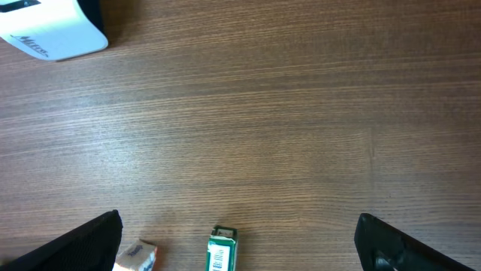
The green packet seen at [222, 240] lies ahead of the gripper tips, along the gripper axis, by 9.5 centimeters.
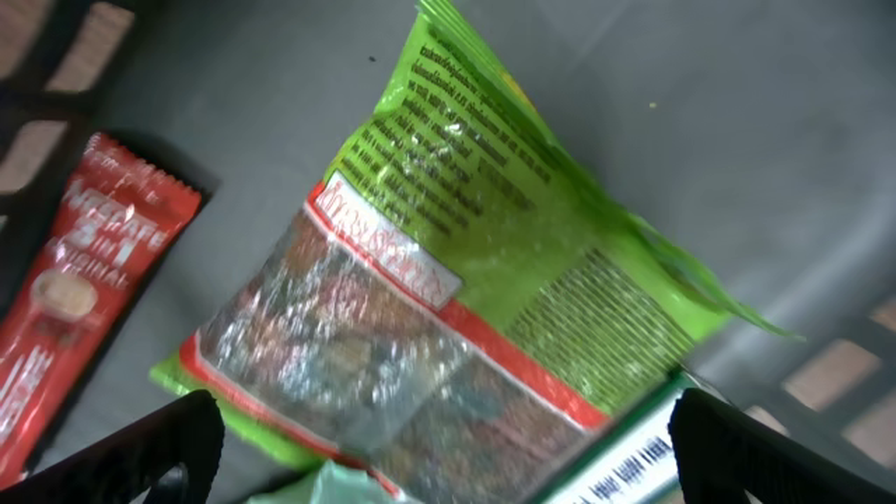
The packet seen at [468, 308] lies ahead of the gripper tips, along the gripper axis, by 4.6 centimeters.
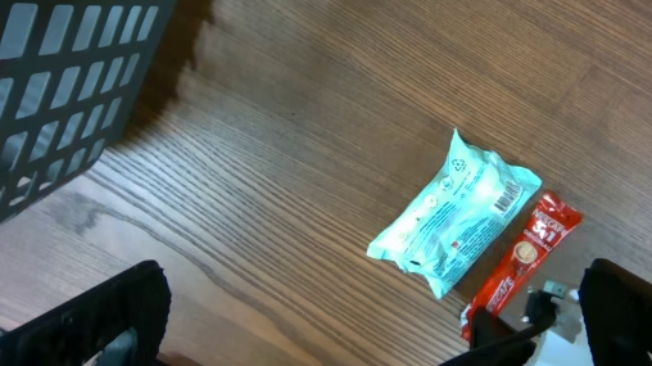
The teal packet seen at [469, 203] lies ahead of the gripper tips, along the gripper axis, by 19.4 centimeters.
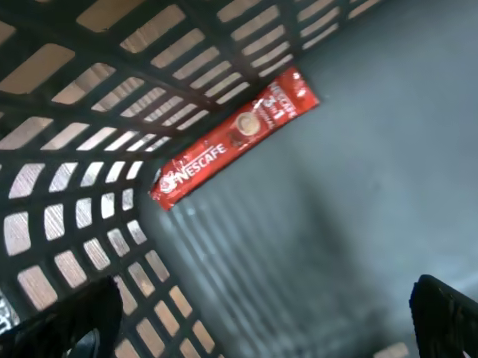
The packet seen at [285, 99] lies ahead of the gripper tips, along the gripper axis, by 17.8 centimeters.
